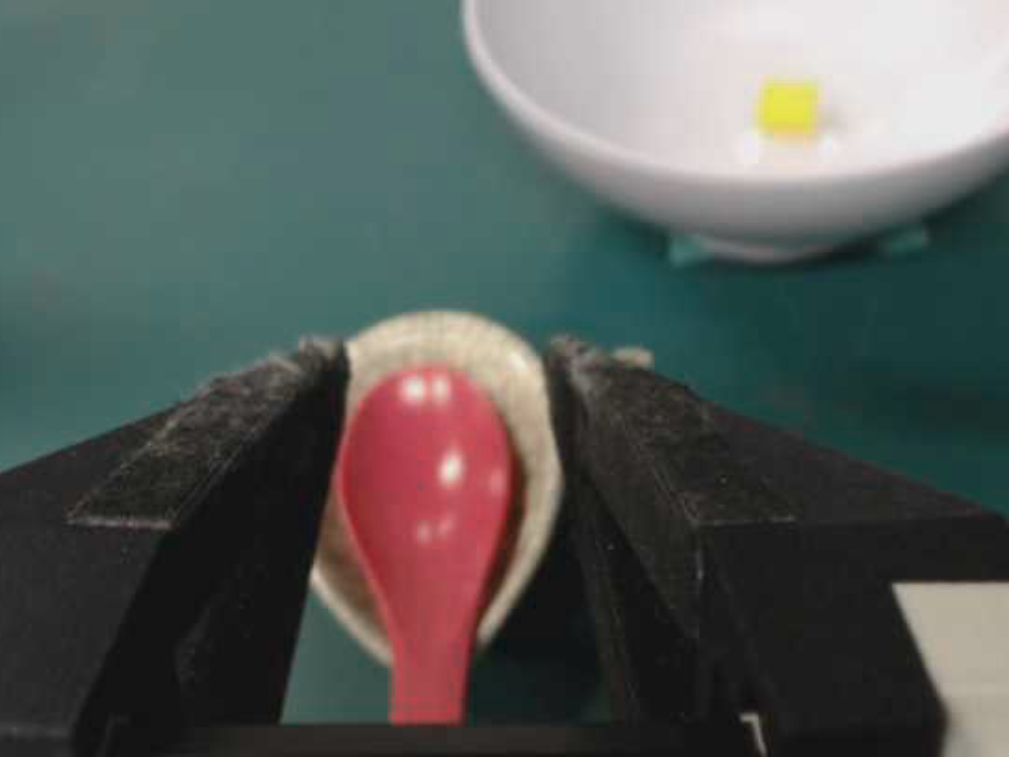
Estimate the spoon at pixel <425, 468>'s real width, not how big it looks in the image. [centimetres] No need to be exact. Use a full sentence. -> The width of the spoon at pixel <425, 468> is 3 centimetres.
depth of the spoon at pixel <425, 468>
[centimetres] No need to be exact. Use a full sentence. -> Along the camera's viewing axis, the spoon at pixel <425, 468> is 25 centimetres out.
